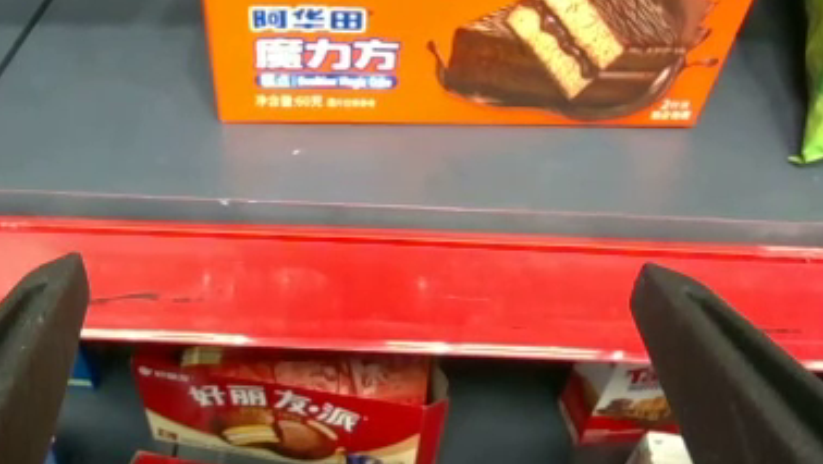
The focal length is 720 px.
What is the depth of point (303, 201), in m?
0.236
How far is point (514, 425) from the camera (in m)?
0.669
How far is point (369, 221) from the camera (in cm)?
23.8
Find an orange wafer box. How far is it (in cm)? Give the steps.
Location: (482, 9)
Edge pixels: (205, 19), (741, 19)
Span in pixels = 741 - 205 = 536 px
Actual span ≈ 17.8 cm
Depth = focal length · actual span / span in pixels = 720 · 17.8 / 536 = 23.9 cm
